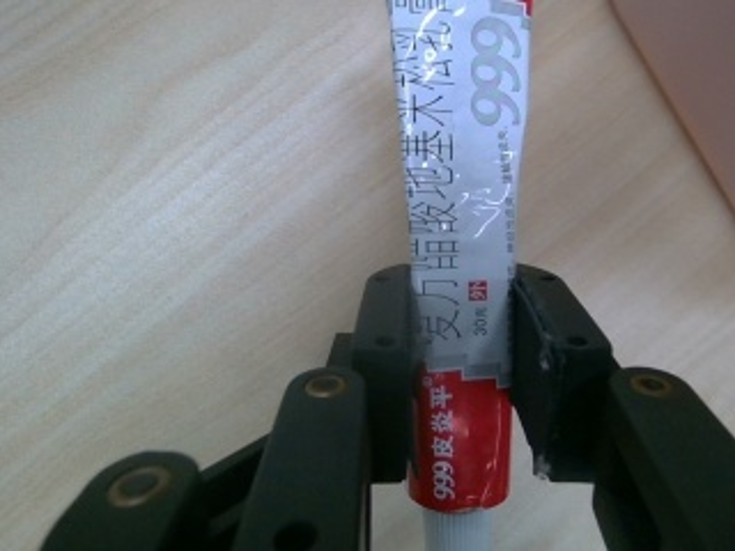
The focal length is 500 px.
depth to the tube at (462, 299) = 9 centimetres
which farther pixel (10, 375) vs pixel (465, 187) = Pixel (10, 375)
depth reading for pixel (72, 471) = 14 centimetres
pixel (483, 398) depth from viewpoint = 10 centimetres
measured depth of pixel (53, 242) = 13 centimetres
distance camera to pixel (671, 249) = 15 centimetres
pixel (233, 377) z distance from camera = 14 centimetres
